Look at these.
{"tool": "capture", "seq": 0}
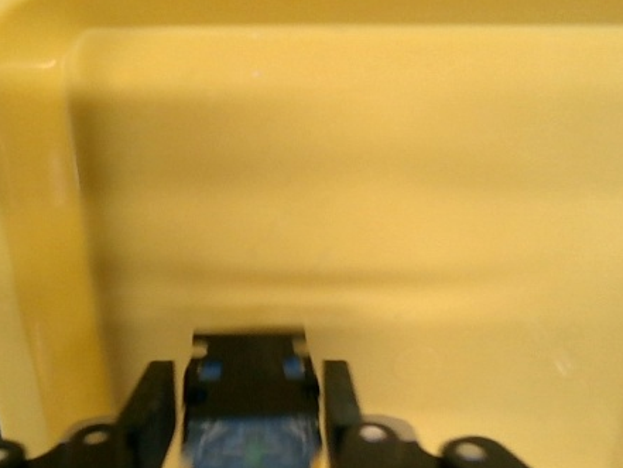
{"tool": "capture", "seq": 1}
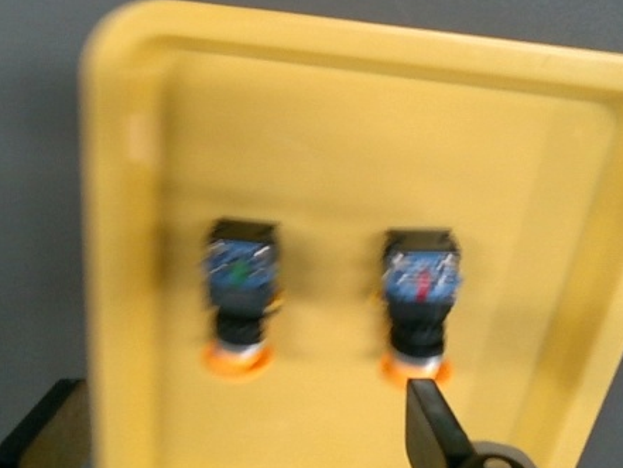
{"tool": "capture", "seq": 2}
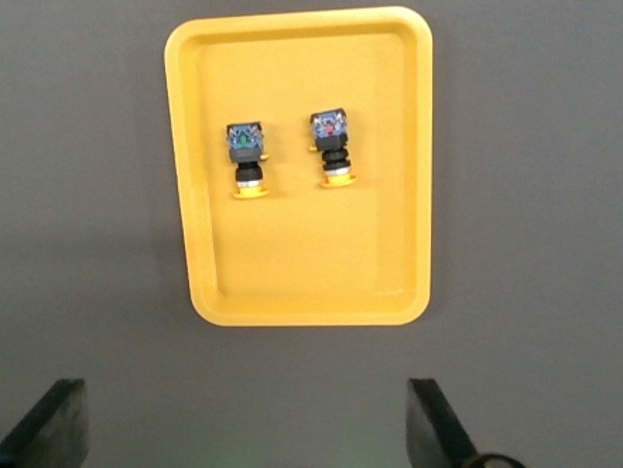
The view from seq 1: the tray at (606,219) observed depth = 269 mm
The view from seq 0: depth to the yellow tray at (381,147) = 165 mm
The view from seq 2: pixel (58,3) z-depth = 550 mm
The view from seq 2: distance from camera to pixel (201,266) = 610 mm
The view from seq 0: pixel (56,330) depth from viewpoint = 158 mm
